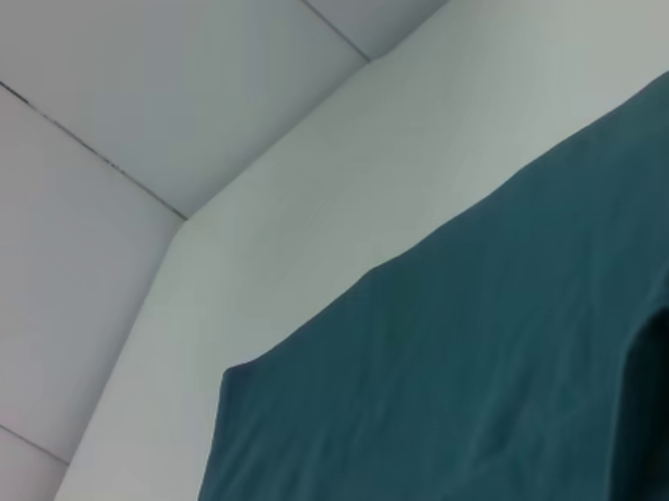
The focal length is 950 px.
**please estimate depth for the shirt at column 500, row 425
In cm, please. Round it.**
47

**Figure out the depth difference between point column 387, row 196 and the closer point column 621, row 476
In cm, please. Round it.**
42

**Based on this photo, what's the distance between the shirt at column 500, row 425 and point column 566, row 36, in cm? Round it.**
34

**Of point column 293, row 320 and point column 329, row 49, is the latter farther from the camera? Write 1 for yes and 0 for no.**
1

**Is point column 566, row 36 in front of point column 82, row 237, as seen from the camera? Write 1 for yes and 0 for no.**
1

**How far is point column 229, row 50 from me, looking through this camera, in cm? Round it.**
105

